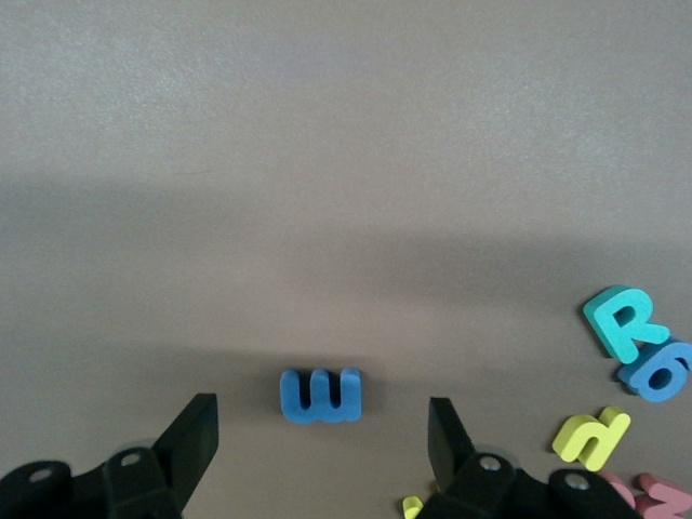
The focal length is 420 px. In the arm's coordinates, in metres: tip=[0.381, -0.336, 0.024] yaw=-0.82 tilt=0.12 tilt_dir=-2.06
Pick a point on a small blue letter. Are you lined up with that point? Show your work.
Small blue letter: pixel (320, 396)
Spot straight below the gripper: (324, 390)
Error right in the picture ≈ -0.001 m
Error up in the picture ≈ -0.003 m
Picture right, in the arm's axes = (cos(yaw), sin(yaw)) = (cos(-0.82), sin(-0.82)) = (0.682, -0.731)
Picture up, in the arm's axes = (-sin(yaw), cos(yaw)) = (0.731, 0.682)
Move = error right × picture right + error up × picture up = -0.001 × (0.682, -0.731) + (-0.003) × (0.731, 0.682) = (-0.003, -0.001) m
Target = tip + move = (0.381, -0.336) + (-0.003, -0.001) = (0.378, -0.337) m
Length of the move = √((-0.003)² + (-0.001)²) = 0.003 m
Lined up (within 0.02 m)? 0.003 < 0.02, so yes
